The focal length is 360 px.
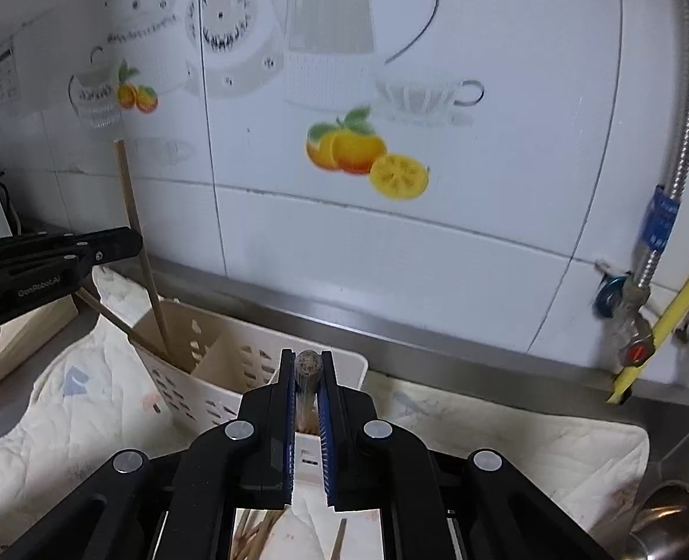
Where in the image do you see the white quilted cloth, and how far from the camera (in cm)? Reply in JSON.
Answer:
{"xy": [506, 435], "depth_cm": 32.4}

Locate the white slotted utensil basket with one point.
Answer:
(215, 377)

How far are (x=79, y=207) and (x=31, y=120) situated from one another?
0.586 feet

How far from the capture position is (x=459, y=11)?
7.14 inches

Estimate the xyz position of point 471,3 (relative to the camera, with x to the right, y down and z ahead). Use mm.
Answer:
(92, -181, 175)

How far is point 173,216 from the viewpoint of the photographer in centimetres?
36.8

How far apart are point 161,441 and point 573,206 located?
0.45 metres

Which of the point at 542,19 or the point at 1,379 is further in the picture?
the point at 1,379

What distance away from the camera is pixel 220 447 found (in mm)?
69

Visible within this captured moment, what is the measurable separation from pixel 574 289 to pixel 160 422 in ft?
1.44

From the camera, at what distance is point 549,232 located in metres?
0.25

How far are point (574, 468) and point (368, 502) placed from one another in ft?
1.26

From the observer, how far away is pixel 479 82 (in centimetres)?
20.7

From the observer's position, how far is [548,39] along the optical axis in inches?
6.73

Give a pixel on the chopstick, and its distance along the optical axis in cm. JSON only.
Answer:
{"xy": [147, 271], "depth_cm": 26.4}

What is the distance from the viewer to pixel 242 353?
30.8cm

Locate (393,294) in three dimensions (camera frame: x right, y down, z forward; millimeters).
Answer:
(46, 14, 332)

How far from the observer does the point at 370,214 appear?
0.962ft

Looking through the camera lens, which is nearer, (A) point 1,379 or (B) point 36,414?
(B) point 36,414

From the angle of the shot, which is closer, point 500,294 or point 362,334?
point 500,294

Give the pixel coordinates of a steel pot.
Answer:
(668, 545)
